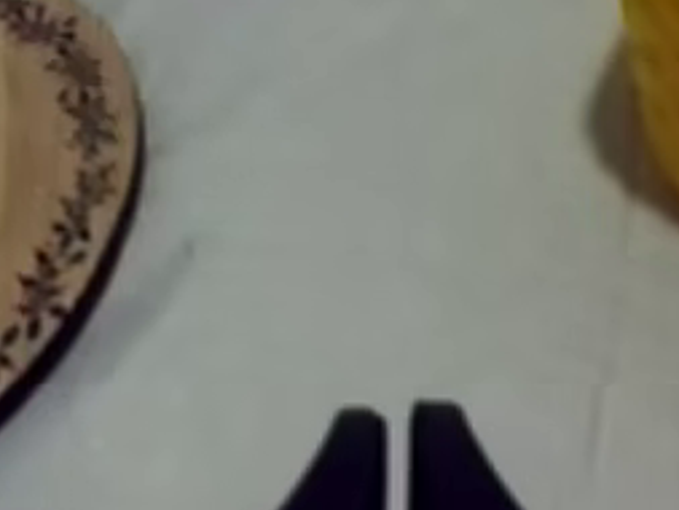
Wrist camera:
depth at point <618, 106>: 15 inches
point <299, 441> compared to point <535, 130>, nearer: Point <299, 441>
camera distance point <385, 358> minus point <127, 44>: -4 inches
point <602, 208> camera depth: 14 inches
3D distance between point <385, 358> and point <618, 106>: 6 inches
